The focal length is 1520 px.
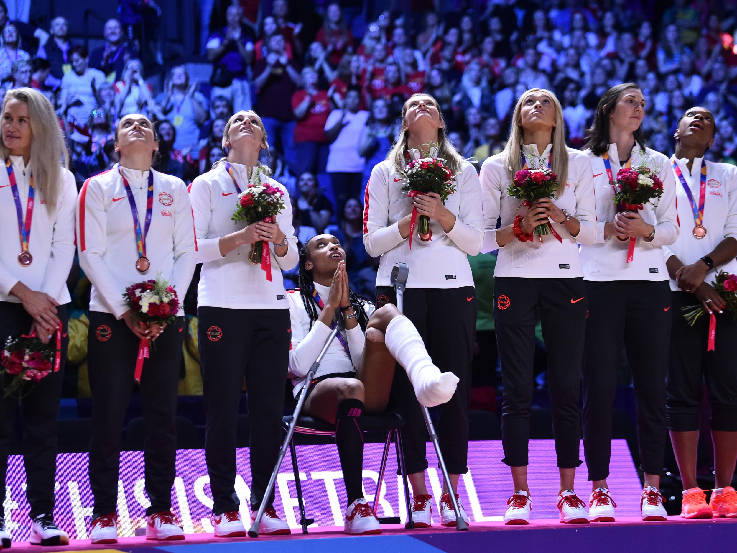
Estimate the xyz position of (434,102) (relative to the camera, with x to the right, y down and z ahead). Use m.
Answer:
(0.37, -0.97, 8.48)

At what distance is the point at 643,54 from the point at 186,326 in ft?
33.5

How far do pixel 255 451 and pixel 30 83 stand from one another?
9.04 meters

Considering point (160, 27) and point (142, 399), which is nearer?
point (142, 399)

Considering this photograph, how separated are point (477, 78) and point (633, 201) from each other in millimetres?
11348

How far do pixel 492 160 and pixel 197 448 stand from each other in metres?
2.64

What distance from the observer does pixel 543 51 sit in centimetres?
2033

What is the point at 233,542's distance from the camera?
621 centimetres

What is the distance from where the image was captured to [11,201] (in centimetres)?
702

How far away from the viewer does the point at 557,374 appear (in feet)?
25.8

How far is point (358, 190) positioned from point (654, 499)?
32.8 ft

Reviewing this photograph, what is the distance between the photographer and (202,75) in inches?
705

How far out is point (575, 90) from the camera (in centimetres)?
1939

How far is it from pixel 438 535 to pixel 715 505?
2327mm

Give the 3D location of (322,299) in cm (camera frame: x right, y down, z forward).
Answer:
(-27, 13, 897)

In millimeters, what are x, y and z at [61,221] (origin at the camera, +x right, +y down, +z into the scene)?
(-1465, -262, 7254)

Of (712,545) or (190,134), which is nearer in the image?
(712,545)

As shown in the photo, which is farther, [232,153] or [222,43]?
[222,43]

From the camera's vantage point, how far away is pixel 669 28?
21.5 meters

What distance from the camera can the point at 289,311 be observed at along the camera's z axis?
8062 mm

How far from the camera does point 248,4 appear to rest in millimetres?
18953

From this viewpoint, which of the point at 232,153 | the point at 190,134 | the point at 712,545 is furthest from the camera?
the point at 190,134

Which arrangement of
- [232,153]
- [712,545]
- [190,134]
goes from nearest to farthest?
1. [712,545]
2. [232,153]
3. [190,134]
